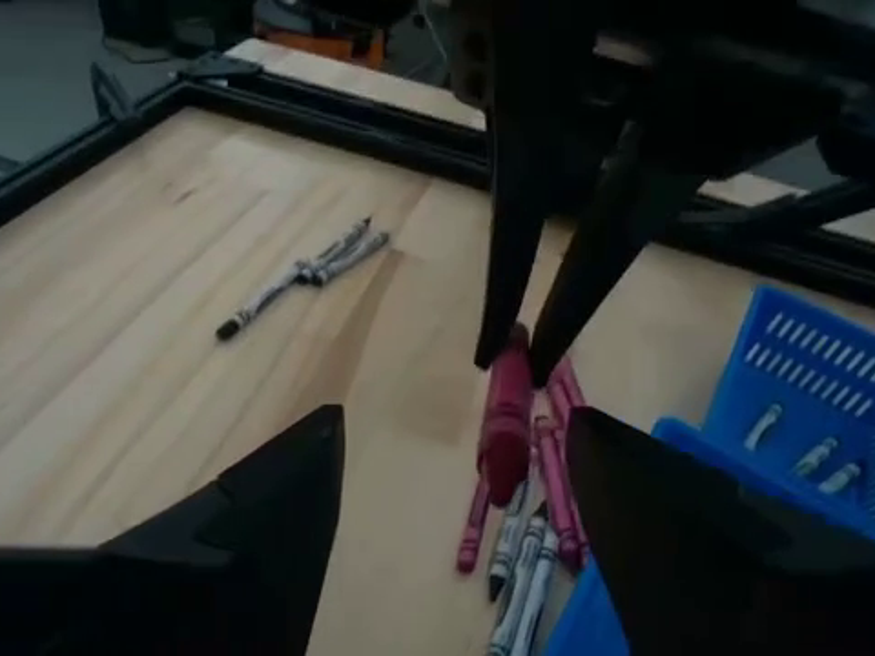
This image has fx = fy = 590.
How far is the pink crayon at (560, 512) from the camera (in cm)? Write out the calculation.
Physical size: about 8.5 cm
Edges: (543, 415), (571, 567)
Size in the image = sqrt((571 - 543)^2 + (567 - 415)^2) = 155 px
Depth = focal length * physical size / size in the image = 590 * 8.5 / 155 = 32.4 cm
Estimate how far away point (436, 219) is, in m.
0.479
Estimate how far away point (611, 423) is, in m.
0.097
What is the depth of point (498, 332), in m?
0.135
